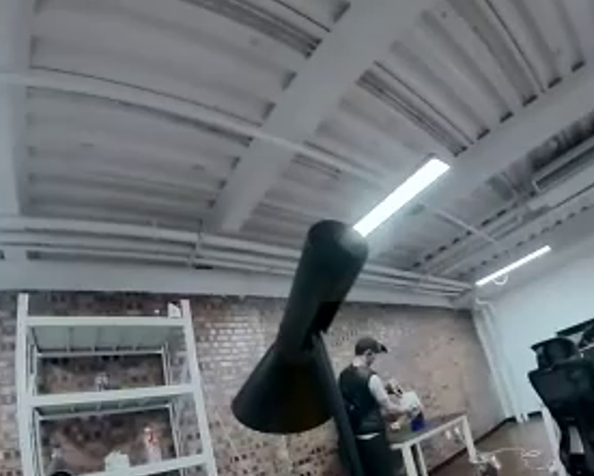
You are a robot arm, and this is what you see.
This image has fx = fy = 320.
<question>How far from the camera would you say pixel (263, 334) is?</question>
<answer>286.7 cm.</answer>
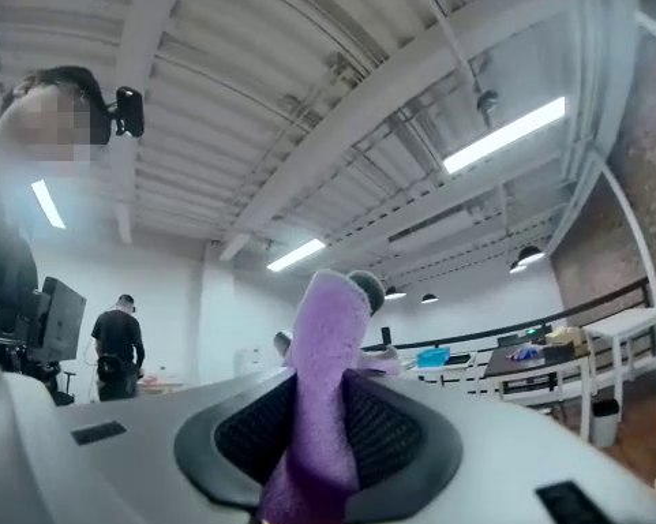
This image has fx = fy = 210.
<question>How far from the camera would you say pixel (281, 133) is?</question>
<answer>172.6 cm.</answer>
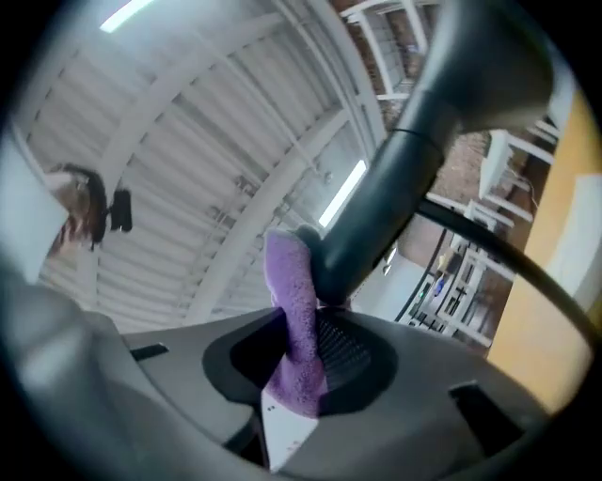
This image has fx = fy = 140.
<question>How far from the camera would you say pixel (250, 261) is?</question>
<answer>215.9 cm.</answer>
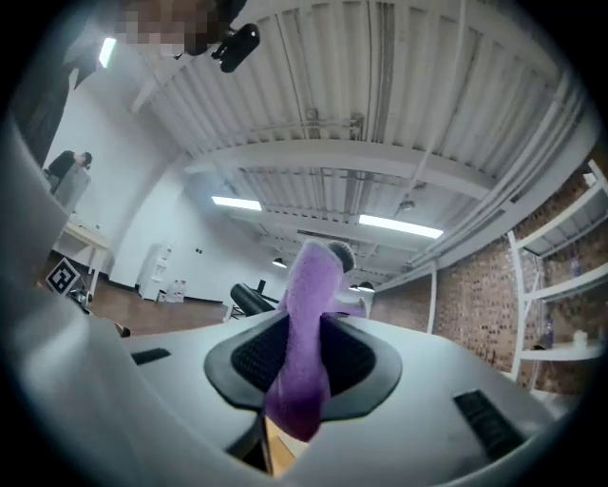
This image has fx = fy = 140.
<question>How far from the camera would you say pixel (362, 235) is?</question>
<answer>291.0 cm.</answer>
